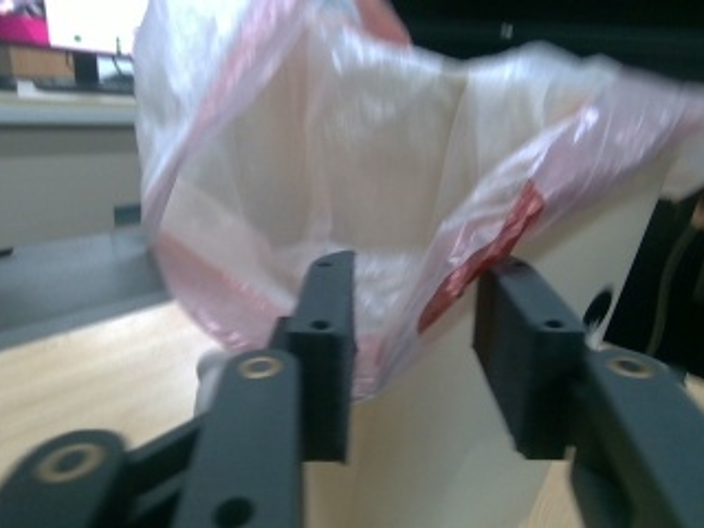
<question>Point (62,152) — depth? Answer in centimetres. Format: JSON</question>
<answer>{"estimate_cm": 138}</answer>
<question>Any idea how far point (58,124) is from point (9,229)? Answer in centimetres. Format: JSON</question>
<answer>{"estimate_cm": 32}</answer>
<question>Please tell me the depth of point (47,163) as seen from the camera. Answer in centimetres. Format: JSON</question>
<answer>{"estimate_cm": 136}</answer>
